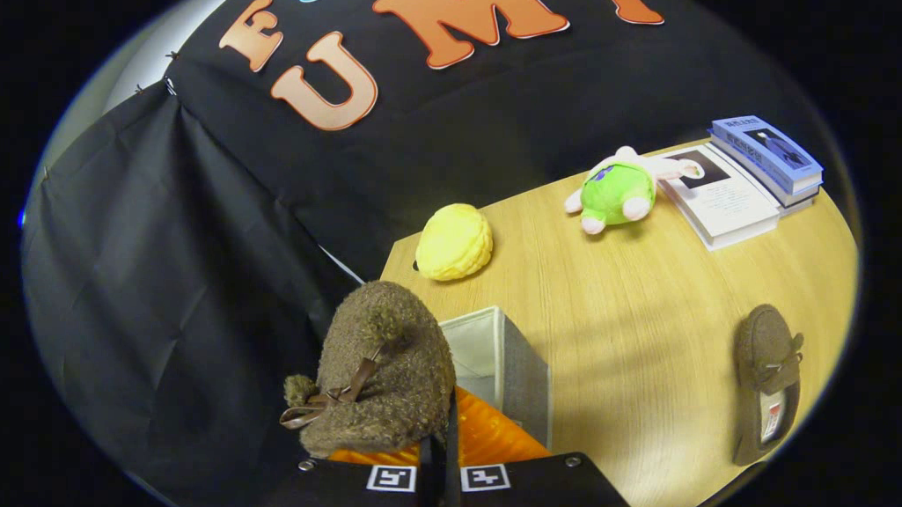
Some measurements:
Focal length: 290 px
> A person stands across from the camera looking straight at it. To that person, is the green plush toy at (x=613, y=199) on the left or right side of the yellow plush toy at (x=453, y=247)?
left
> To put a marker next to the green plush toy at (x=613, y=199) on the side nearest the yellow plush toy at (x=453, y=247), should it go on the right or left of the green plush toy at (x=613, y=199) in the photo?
left
